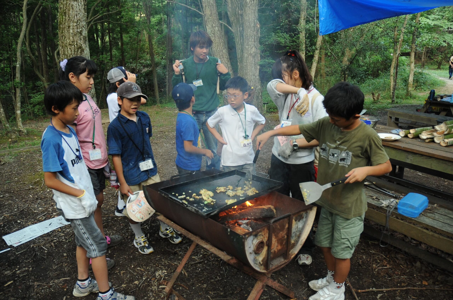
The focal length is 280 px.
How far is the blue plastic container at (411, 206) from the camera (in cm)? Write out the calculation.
Edge pixels: (397, 205), (428, 205)
True size ~ 31.5 cm
Size in pixels = 428 - 397 = 31 px
Distance = focal length * true size / size in pixels = 280 * 31.5 / 31 = 284.5 cm
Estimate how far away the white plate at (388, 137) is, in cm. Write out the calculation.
Edge pixels: (379, 136), (401, 137)
True size ~ 30.7 cm
Size in pixels = sqrt((401 - 379)**2 + (137 - 136)**2) = 22 px
Distance = focal length * true size / size in pixels = 280 * 30.7 / 22 = 390.7 cm
